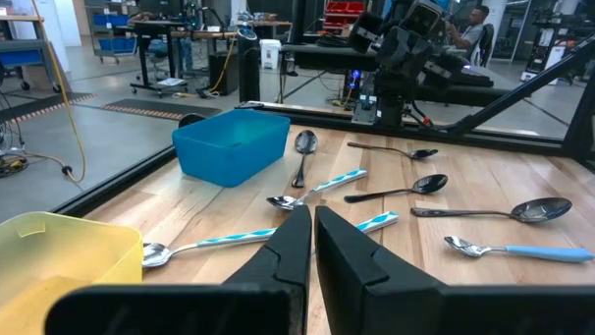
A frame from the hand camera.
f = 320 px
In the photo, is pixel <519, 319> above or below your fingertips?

below

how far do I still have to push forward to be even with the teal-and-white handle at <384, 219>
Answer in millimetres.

248

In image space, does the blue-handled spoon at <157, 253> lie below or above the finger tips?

below

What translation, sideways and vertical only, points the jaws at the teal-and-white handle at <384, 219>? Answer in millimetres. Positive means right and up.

[113, -144]

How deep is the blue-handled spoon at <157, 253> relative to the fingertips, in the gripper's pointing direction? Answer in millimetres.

174

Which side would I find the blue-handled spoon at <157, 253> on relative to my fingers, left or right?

left

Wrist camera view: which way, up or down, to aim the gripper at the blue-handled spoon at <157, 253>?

down

